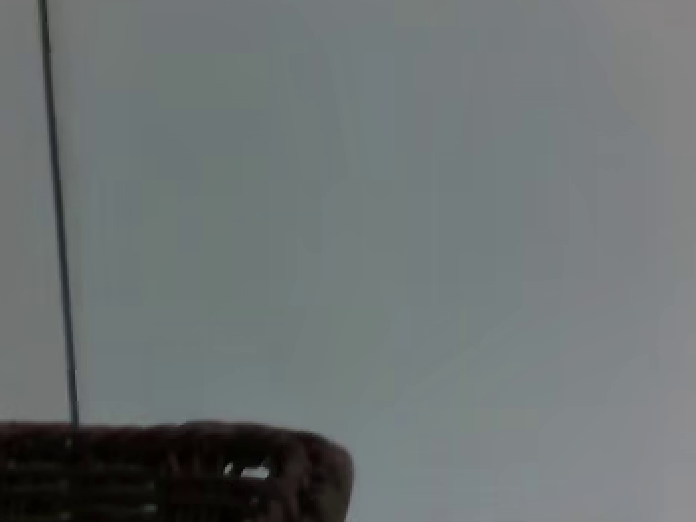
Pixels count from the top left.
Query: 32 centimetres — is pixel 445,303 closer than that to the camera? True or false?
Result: False.
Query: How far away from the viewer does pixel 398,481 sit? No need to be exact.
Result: Roughly 54 centimetres.
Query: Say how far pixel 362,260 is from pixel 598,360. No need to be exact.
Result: Roughly 11 centimetres.
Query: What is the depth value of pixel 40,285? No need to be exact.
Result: Roughly 51 centimetres.
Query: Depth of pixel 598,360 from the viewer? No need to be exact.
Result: Roughly 52 centimetres.
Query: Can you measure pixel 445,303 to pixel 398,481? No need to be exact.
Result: Roughly 9 centimetres.
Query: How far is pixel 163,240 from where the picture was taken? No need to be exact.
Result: Roughly 50 centimetres.
